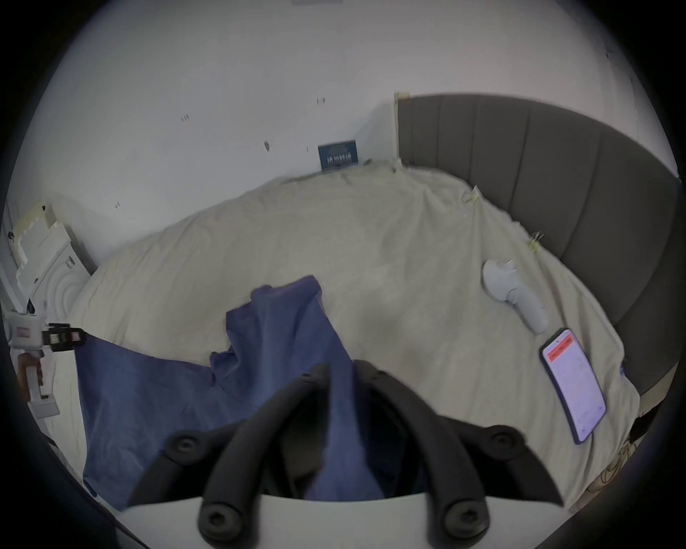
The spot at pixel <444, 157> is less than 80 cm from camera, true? yes
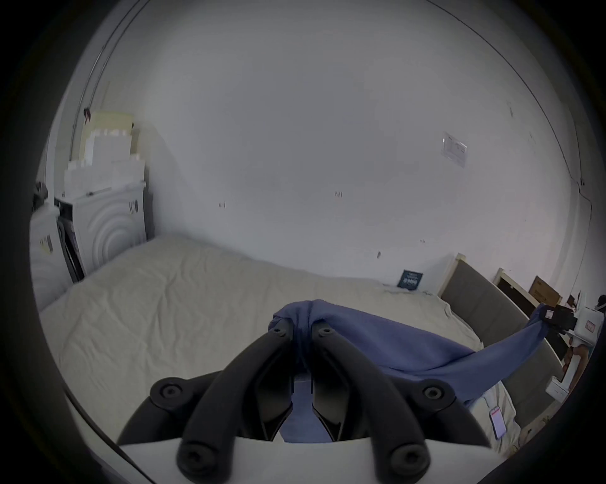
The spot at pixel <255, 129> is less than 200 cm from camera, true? yes
